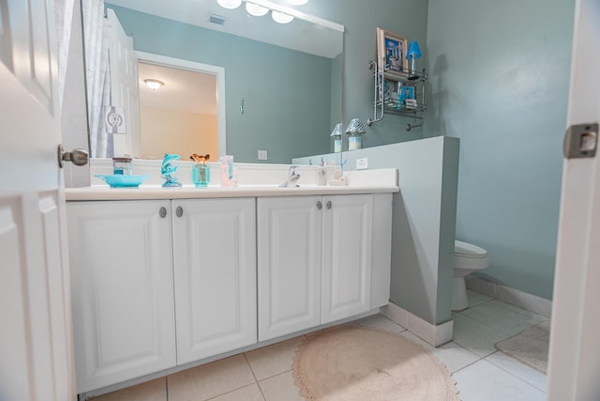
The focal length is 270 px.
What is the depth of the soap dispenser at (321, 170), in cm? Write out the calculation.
Edges: (321, 157), (322, 185)
True size ≈ 20.0 cm
Apparent size = √((322 - 321)² + (185 - 157)²) = 28 px
Depth = focal length · true size / apparent size = 270 · 20.0 / 28 = 192.9 cm
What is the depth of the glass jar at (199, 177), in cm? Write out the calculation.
Edges: (201, 164), (201, 187)
True size ≈ 12.6 cm
Apparent size = 187 - 164 = 23 px
Depth = focal length · true size / apparent size = 270 · 12.6 / 23 = 147.9 cm
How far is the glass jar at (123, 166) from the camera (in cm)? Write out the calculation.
Edges: (113, 166), (132, 166)
True size ≈ 9.2 cm
Apparent size = 132 - 113 = 19 px
Depth = focal length · true size / apparent size = 270 · 9.2 / 19 = 130.7 cm
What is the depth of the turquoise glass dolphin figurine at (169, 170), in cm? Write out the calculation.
Edges: (170, 153), (170, 187)
True size ≈ 16.7 cm
Apparent size = 187 - 153 = 34 px
Depth = focal length · true size / apparent size = 270 · 16.7 / 34 = 132.6 cm
